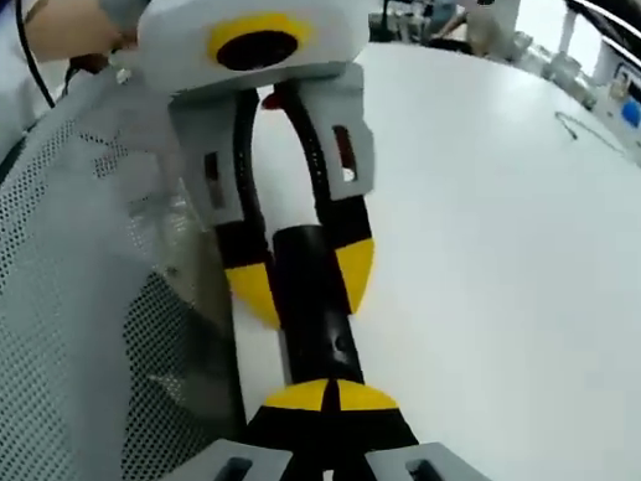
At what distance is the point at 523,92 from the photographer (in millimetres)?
424

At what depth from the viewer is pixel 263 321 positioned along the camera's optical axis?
0.15 meters

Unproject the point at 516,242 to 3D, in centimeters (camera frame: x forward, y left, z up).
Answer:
(18.1, -16.9, 0.0)

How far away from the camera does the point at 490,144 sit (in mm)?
264

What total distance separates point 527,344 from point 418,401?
93mm

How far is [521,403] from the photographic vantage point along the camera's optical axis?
0.355ft

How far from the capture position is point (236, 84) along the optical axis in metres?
0.09

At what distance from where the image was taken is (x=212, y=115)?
0.10m

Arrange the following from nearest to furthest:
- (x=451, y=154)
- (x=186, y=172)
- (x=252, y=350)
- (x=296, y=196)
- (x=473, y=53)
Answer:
(x=186, y=172) < (x=252, y=350) < (x=296, y=196) < (x=451, y=154) < (x=473, y=53)

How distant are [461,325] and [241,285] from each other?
0.451 feet

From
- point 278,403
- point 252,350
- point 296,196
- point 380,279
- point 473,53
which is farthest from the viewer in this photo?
point 473,53

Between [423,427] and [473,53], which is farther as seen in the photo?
[473,53]

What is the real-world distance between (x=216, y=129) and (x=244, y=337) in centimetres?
11.8

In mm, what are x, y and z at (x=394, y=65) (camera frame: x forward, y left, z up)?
(435, -148, 363)

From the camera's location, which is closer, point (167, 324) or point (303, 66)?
point (303, 66)

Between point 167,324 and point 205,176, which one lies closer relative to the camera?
point 205,176

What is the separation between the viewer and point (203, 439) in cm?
12.4

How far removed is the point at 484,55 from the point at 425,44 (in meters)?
0.53

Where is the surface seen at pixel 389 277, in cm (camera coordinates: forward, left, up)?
(17.1, -4.7, -2.4)

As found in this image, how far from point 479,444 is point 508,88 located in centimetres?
67.6

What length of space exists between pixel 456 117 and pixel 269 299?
0.34m

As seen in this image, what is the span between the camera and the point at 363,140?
11.0 cm

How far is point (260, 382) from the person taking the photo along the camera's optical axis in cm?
13.3
